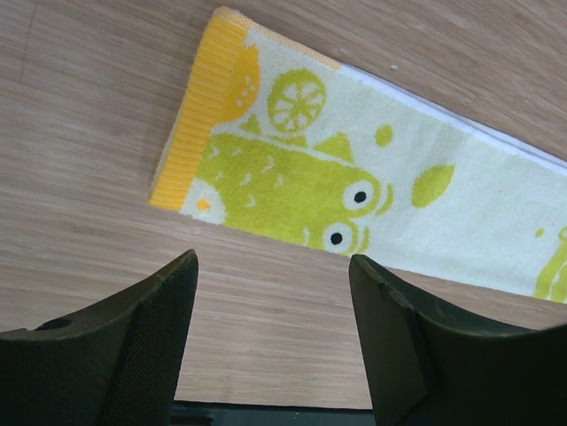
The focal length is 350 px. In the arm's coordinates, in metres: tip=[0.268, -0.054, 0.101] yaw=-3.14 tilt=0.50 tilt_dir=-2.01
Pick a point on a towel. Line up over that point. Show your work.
Towel: at (296, 148)
Where the gripper would land: (249, 191)
Gap right in the picture ≈ 0.031 m
Gap up in the picture ≈ 0.026 m
Picture right, in the arm's axes = (cos(yaw), sin(yaw)) = (cos(-3.14), sin(-3.14)) = (-1.000, -0.002)
Picture up, in the arm's axes = (-sin(yaw), cos(yaw)) = (0.002, -1.000)
Move = gap right · picture right + gap up · picture up = 0.031 · (-1.000, -0.002) + 0.026 · (0.002, -1.000) = (-0.031, -0.026) m
New position = tip + move = (0.268, -0.054) + (-0.031, -0.026) = (0.237, -0.080) m
Length of the move = √((-0.031)² + (-0.026)²) = 0.040 m
Lined up before the move (within 0.02 m)? 0.040 ≥ 0.02, so no
